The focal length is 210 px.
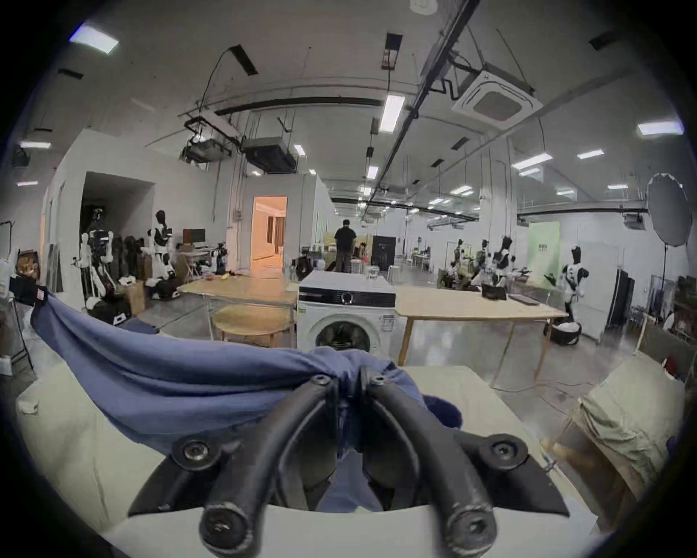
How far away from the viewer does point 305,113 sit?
16.484 ft

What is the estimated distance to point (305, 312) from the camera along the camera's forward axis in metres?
1.20

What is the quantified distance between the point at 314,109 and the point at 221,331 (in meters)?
6.51

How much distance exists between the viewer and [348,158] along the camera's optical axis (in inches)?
312.29

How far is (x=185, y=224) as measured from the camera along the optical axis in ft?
13.70

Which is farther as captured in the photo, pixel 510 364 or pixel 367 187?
pixel 367 187

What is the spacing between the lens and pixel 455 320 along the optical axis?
116.1 cm

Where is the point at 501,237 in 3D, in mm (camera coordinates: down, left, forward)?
(-1265, -4604, 5029)

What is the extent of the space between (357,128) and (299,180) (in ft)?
9.49

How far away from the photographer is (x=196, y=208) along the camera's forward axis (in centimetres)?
450.6

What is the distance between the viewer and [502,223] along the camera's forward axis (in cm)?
498.8

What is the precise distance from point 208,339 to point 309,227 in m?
4.71

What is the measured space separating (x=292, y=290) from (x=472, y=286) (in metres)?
4.64

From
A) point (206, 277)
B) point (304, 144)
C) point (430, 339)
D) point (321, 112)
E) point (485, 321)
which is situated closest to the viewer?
point (485, 321)

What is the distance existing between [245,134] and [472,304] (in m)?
6.74

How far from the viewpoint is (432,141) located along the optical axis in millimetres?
6138

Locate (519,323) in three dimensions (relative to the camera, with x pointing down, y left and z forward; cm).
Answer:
(85.6, -326.9, 300.7)

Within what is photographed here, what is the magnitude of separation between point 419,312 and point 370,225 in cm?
703.5

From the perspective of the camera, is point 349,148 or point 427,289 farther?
point 349,148

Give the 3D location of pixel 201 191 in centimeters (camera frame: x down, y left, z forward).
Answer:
(-249.5, 419.9, 457.6)

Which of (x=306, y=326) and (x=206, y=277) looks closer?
(x=306, y=326)

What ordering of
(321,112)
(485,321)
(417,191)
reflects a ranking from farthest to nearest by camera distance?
(417,191) > (321,112) > (485,321)

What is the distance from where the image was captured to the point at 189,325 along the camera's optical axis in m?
2.06
